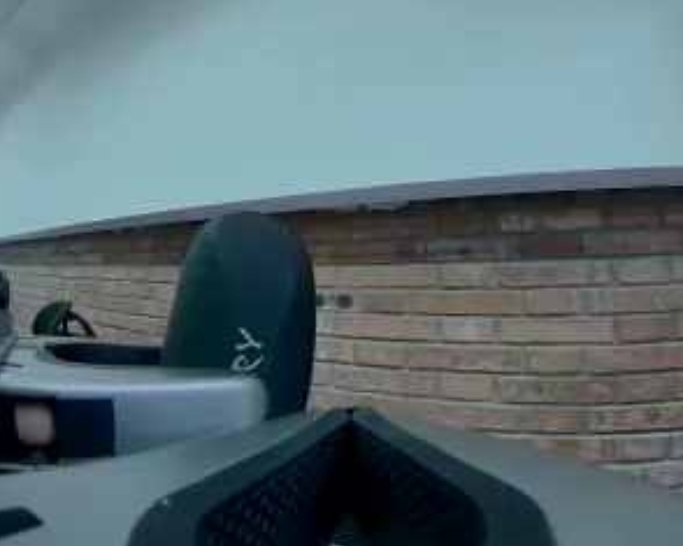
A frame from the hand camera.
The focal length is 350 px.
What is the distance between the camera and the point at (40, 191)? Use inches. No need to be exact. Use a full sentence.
The distance from the camera to the point at (40, 191) is 61 in.

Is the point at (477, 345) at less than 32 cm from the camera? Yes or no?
No.

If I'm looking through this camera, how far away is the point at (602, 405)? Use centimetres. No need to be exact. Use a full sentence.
From the lens, the point at (602, 405) is about 57 cm away.

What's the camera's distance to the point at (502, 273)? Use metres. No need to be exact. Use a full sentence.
Relative to the camera, the point at (502, 273) sits at a depth of 0.71 m.

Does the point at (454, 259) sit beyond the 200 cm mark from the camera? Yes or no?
No.

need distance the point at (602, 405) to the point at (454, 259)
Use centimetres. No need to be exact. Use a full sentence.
Measured in 3D, the distance from the point at (602, 405) to the point at (454, 259) is 43 cm.

